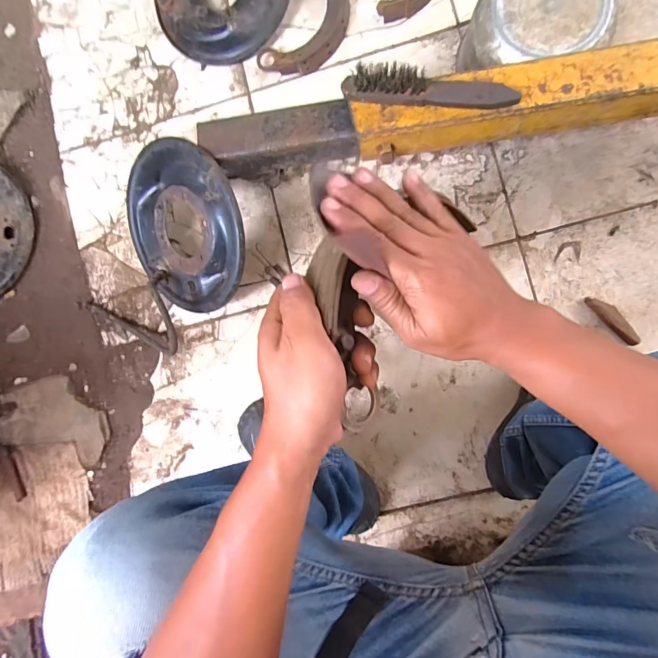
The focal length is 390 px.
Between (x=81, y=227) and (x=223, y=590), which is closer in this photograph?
(x=223, y=590)

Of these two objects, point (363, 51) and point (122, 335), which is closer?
point (363, 51)

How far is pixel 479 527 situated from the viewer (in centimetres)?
64.3

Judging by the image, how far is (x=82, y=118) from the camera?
816mm

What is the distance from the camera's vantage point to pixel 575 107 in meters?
0.50

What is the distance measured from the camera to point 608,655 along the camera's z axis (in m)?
0.27

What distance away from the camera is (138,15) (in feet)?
2.59

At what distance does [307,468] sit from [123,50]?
916 millimetres

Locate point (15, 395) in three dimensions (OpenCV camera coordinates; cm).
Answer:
(-59.7, 12.8, 80.7)

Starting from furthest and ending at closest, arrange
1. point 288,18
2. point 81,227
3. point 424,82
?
point 81,227 > point 288,18 > point 424,82

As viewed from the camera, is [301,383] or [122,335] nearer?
[301,383]

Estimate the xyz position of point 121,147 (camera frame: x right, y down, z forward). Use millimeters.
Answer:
(-400, -355, 803)

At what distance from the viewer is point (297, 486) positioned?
0.800 ft

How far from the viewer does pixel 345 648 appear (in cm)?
28.8

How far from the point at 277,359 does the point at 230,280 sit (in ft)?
1.36

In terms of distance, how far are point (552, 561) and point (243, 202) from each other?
70.1 centimetres

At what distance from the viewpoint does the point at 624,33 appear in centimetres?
63.6

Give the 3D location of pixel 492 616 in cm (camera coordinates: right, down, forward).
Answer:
(13.2, 23.0, 30.3)

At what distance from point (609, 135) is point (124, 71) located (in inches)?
35.60

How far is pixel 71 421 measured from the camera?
0.76 metres

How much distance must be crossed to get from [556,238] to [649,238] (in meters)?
0.15

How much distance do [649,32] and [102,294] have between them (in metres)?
1.08

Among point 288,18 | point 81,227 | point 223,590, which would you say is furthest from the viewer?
point 81,227
